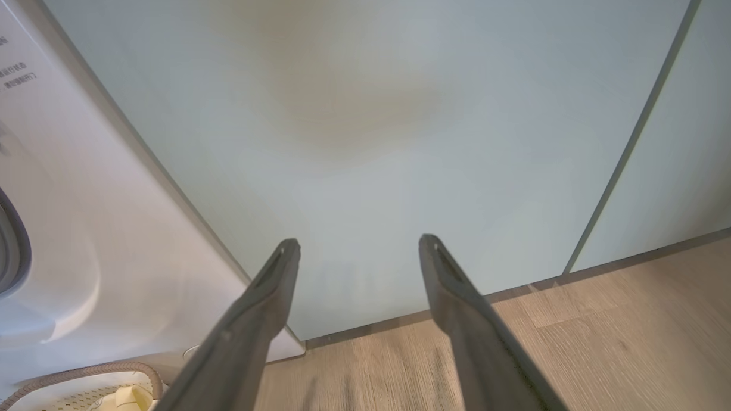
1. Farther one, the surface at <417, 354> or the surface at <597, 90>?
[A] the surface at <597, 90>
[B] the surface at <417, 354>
B
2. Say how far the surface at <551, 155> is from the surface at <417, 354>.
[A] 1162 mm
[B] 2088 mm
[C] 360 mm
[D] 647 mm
C
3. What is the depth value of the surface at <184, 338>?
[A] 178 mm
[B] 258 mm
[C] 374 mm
C
